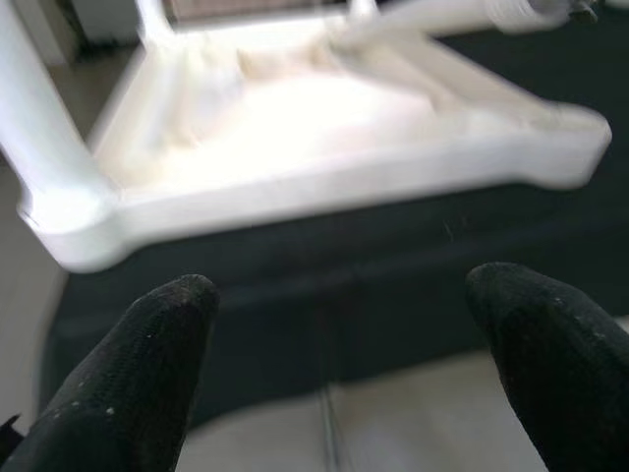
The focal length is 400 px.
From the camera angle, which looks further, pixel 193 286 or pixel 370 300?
pixel 370 300

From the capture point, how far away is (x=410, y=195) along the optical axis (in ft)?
0.909

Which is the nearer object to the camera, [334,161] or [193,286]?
[193,286]

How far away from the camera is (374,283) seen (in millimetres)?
236

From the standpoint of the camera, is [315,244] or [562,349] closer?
[562,349]

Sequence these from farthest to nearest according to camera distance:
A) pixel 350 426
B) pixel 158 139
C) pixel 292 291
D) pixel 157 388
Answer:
pixel 350 426 → pixel 158 139 → pixel 292 291 → pixel 157 388

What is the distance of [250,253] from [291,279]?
3.3 centimetres

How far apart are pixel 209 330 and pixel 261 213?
15.8 centimetres

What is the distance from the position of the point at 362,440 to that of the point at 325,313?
732 mm

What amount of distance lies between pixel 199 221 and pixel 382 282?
11.5cm

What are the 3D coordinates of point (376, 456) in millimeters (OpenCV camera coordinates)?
(120, 456, 823)

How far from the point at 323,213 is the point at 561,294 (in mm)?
204

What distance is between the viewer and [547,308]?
0.239 feet

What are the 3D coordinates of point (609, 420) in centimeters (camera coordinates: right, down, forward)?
(4.4, 2.8, 6.0)

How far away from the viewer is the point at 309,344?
0.780 ft

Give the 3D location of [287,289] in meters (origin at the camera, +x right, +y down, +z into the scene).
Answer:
(-0.018, 0.031, 0.230)

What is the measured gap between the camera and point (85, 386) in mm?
60

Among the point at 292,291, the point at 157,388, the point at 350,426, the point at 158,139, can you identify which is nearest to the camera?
the point at 157,388

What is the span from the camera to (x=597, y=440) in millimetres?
61

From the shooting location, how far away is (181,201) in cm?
23.6

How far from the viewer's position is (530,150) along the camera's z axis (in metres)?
0.268

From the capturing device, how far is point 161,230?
0.778 ft

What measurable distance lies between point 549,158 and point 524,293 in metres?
0.227
